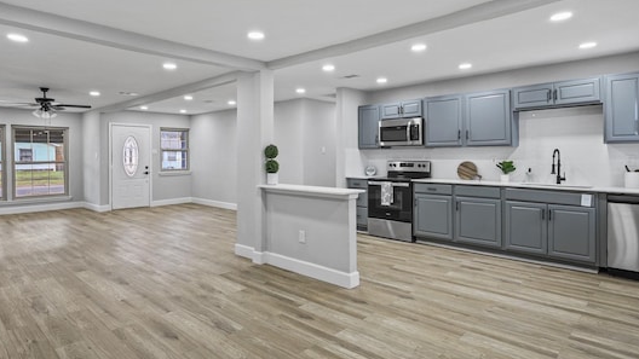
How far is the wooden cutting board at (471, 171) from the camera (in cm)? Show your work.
Edge pixels: (457, 175), (481, 175)
True span ≈ 35.0 cm
Span in the image = 481 − 457 = 24 px
Focal length ≈ 390 px
Distance from the camera = focal length × true span / span in the image = 390 × 35.0 / 24 = 568.8 cm
